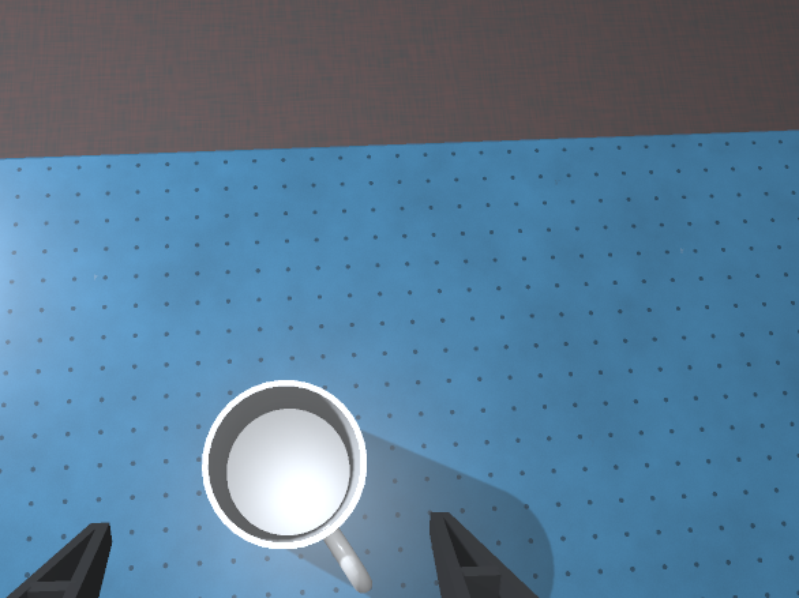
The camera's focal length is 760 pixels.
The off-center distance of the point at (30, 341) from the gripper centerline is 16.9 cm to the left.
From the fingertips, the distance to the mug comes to 35.0 cm.
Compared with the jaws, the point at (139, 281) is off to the left.
